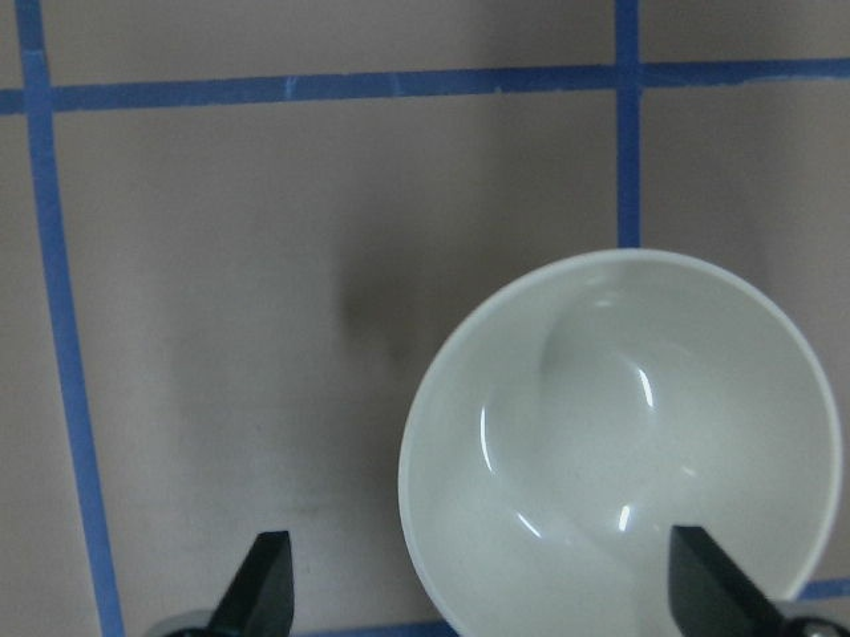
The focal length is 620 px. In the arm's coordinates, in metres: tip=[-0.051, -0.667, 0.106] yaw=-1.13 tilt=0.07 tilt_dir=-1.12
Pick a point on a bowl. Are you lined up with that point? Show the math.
Bowl: pixel (627, 394)
Going straight down, the gripper lands at: (440, 426)
Error right in the image ≈ 0.082 m
Error up in the image ≈ 0.012 m
Image right, in the arm's axes = (cos(yaw), sin(yaw)) = (cos(-1.13), sin(-1.13)) = (0.427, -0.904)
Image up, in the arm's axes = (-sin(yaw), cos(yaw)) = (0.904, 0.427)
Move = error right × image right + error up × image up = 0.082 × (0.427, -0.904) + 0.012 × (0.904, 0.427) = (0.046, -0.069) m
Goal = tip + move = (-0.051, -0.667) + (0.046, -0.069) = (-0.005, -0.736) m
Distance to move = √(0.046² + (-0.069)²) = 0.083 m
Lined up (within 0.02 m)? 0.083 ≥ 0.02, so no
